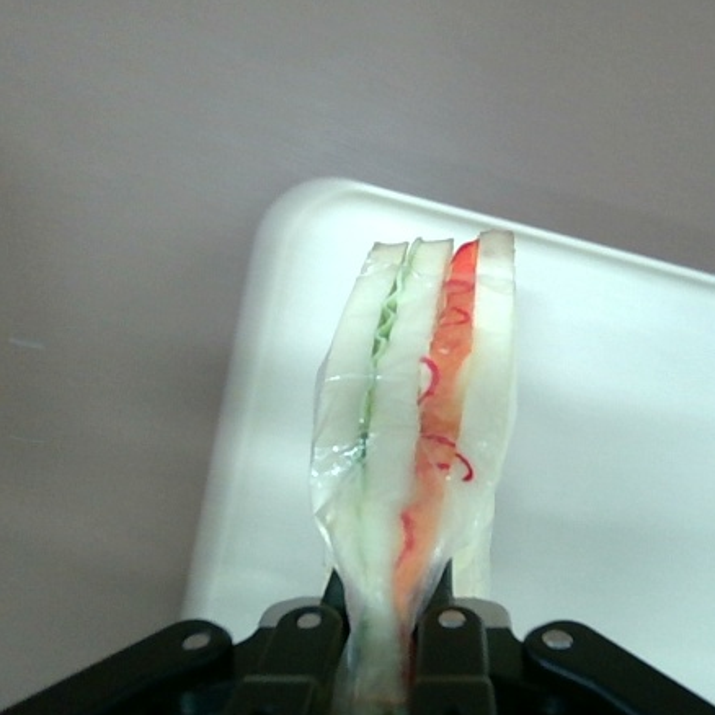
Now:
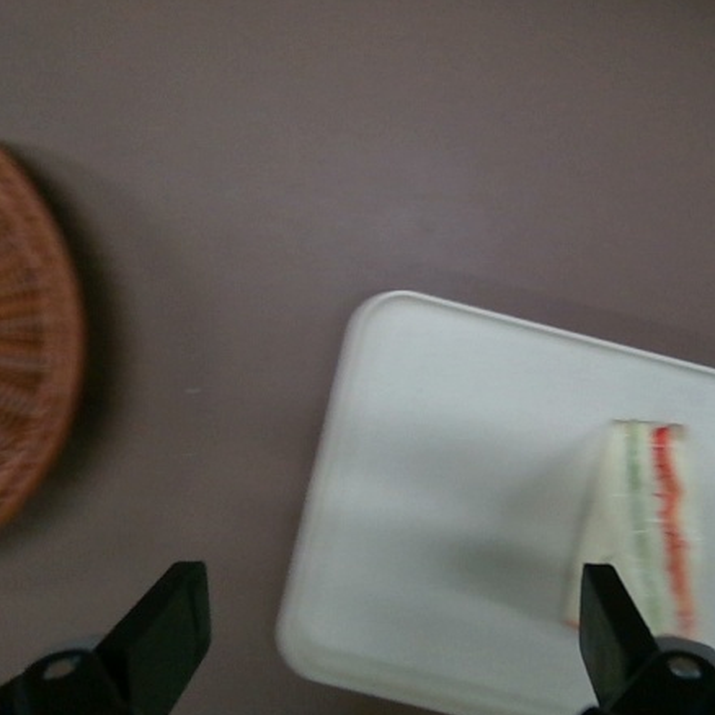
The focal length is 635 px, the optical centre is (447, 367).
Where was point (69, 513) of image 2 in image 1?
out of view
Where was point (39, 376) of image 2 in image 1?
out of view
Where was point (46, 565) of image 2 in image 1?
out of view
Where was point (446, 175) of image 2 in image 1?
[406, 5]
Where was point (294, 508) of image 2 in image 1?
[194, 509]
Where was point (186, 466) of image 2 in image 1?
[26, 453]
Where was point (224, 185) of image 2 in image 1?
[52, 13]
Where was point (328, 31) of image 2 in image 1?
out of view
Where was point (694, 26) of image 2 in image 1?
out of view
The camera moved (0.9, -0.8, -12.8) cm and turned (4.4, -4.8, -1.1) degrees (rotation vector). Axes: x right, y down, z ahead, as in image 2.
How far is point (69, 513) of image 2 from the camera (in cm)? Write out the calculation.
In image 1: out of view, so can't triangulate
Depth by eye ~ 42.1 cm
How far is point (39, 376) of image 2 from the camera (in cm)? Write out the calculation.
In image 1: out of view, so can't triangulate
Depth by eye ~ 39.9 cm
